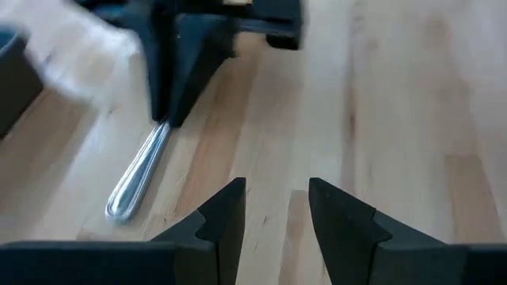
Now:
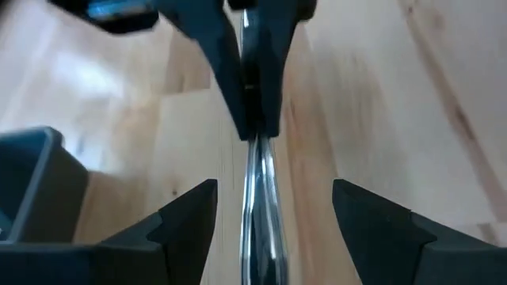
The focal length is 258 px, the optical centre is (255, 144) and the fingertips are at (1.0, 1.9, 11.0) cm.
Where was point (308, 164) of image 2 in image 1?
[222, 122]
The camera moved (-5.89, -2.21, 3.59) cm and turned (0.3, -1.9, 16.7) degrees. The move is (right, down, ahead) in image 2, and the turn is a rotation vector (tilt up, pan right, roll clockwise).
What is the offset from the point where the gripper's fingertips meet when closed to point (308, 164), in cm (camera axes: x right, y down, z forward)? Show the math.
In image 1: (222, 122)
Lens distortion: small
With the camera's turn undone = (222, 122) rotated by (-0.3, 1.9, -16.7) degrees = (226, 133)
Disparity in x = 226 - 308 = -82 px
Pixels from centre = 226 - 255 = -29 px
Depth = (focal length × move right - pixels from centre × move ahead) / disparity = (258 × (-5.89) - (-29) × 3.59) / (-82) = (-1519.62 - (-104.11)) / (-82) = -1415.51 / (-82) = 17.3 cm
Right of the camera = (x - centre x) × depth / focal length = (308 - 255) × 17.3 / 258 = 3.6 cm
Down from the camera = (y - centre y) × depth / focal length = (164 - 144) × 17.3 / 258 = 1.3 cm
Offset = (right, down, depth) - fingertips = (3.6, 1.3, 17.3) - (1.0, 1.9, 11.0) = (2.6, -0.6, 6.3) cm
Is that point where the fingertips would close? no
